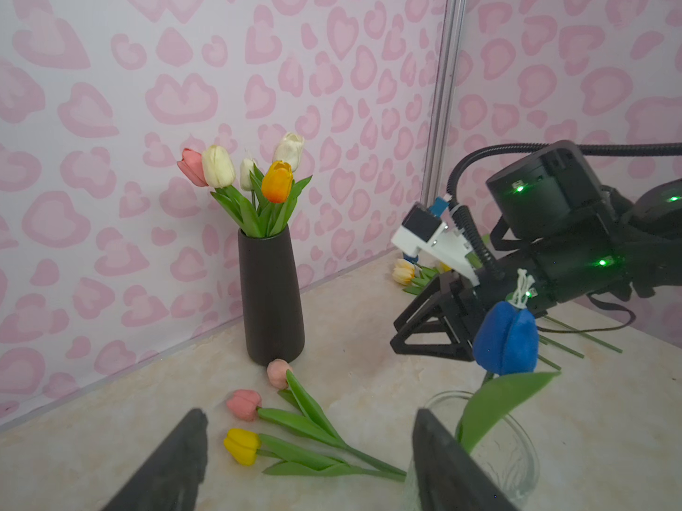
Query: To pan the camera from the orange tulip seen at [279, 177] toward the blue tulip seen at [507, 339], which way should it turn, left or right?
(a) right
(b) left
Result: a
Query: Does moving the green leaf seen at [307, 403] a short way to the right in the image take it farther from the blue tulip seen at [507, 339]?
(a) no
(b) yes
Result: a
Query: If the blue tulip seen at [507, 339] and the orange tulip seen at [279, 177] were lined up directly in front of the lens without changing how far each is from it, which would be at least partly hidden, the orange tulip seen at [279, 177] or the blue tulip seen at [507, 339]?
(a) the orange tulip
(b) the blue tulip
Result: a
Query: To grab the black vase, should the operator jog the gripper to the left or right, as seen in the camera image?
(a) right
(b) left
Result: b
Query: Suppose both were swapped for identical balls at the same spots. Which ball would appear tinier, the black vase or the blue tulip seen at [507, 339]?
(a) the blue tulip
(b) the black vase
Result: b
